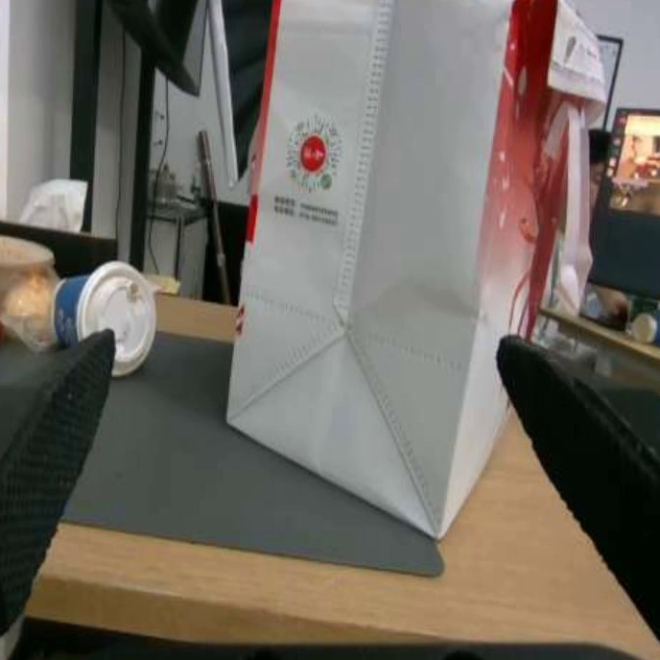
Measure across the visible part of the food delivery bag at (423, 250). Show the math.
Real size ≈ 28.9 cm
Endpoints: (248, 232), (587, 268)
Apparent size = √((587 - 248)² + (268 - 232)²) = 341 px
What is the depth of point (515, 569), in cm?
28.2
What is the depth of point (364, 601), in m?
0.244
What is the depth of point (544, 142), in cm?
31.8
